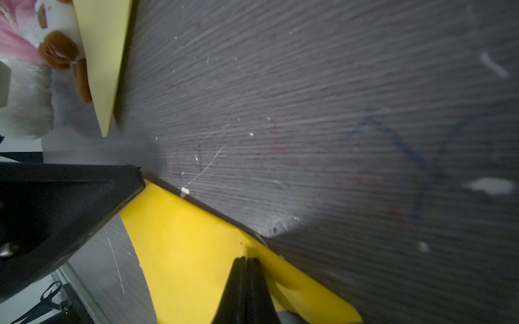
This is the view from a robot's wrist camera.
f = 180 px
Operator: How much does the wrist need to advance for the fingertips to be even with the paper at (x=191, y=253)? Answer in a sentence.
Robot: In the gripper's forward direction, the gap from the tips to the paper at (x=191, y=253) measures 2.1 cm.
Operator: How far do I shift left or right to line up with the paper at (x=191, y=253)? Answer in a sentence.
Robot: The left/right gap between the gripper fingers and the paper at (x=191, y=253) measures 4.1 cm to the left.
